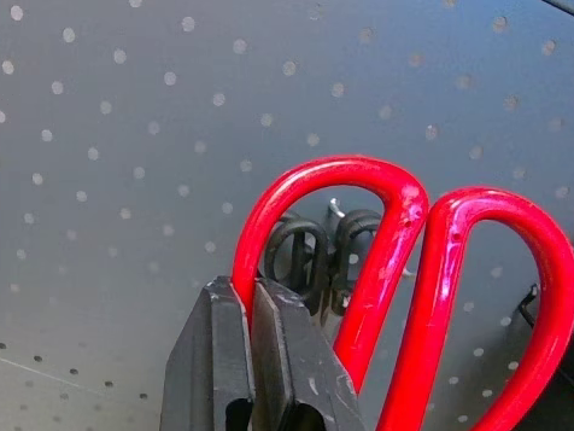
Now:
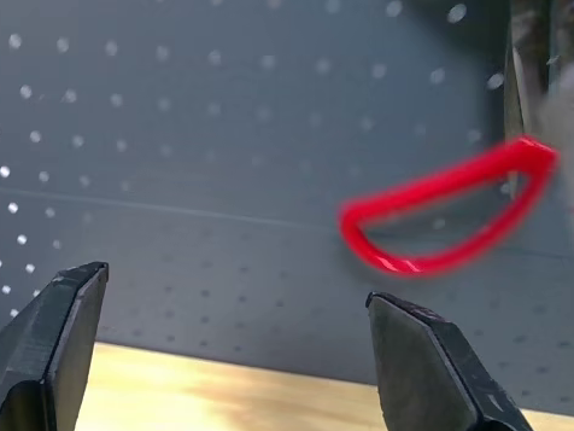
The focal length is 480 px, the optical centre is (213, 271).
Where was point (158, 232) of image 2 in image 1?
[41, 398]
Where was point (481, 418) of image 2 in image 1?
on the gripper
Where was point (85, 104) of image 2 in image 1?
[10, 298]
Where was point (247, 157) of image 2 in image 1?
[130, 369]
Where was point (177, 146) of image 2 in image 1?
[77, 347]
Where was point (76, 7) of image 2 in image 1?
[28, 240]
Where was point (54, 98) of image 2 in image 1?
out of view
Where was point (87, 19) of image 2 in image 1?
[34, 250]
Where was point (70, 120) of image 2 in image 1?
out of view
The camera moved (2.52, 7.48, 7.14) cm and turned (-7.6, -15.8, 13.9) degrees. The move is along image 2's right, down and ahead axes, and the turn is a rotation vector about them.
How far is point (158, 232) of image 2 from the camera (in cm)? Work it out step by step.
Same point in image 1: (41, 398)
Lens distortion: small
Corrected for the turn = (41, 398) rotated by (7.6, 15.8, -13.9) degrees = (207, 347)
Shift in y = 347 - 232 = 115 px
Pixels from centre = 347 - 271 = 76 px
Depth = (focal length * move down - pixels from centre * move ahead) / shift = (480 * 7.48 - 76 * 7.14) / 115 = (3590.4 - 542.64) / 115 = 3047.76 / 115 = 26.5 cm
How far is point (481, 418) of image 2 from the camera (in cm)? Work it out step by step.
Same point in image 1: it moves with the camera, so can't triangulate
Depth ~ 7.7 cm
